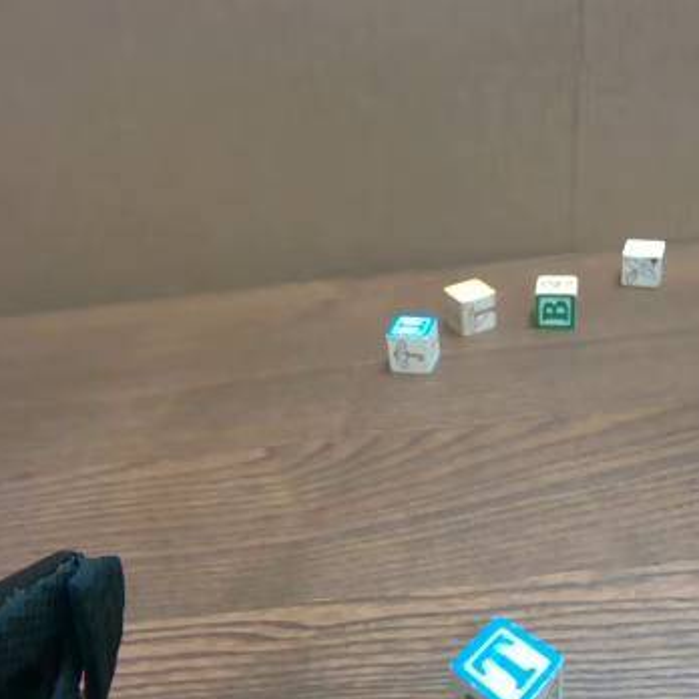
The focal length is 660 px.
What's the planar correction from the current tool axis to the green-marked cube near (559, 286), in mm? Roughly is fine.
It's 110 mm right and 95 mm down in the gripper's frame.
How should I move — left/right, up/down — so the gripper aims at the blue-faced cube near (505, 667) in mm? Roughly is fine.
You'd go 33 mm right and 126 mm down.
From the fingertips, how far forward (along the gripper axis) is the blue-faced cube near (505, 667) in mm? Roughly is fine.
Looks like 87 mm.
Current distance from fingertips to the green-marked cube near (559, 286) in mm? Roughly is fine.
Estimated at 422 mm.
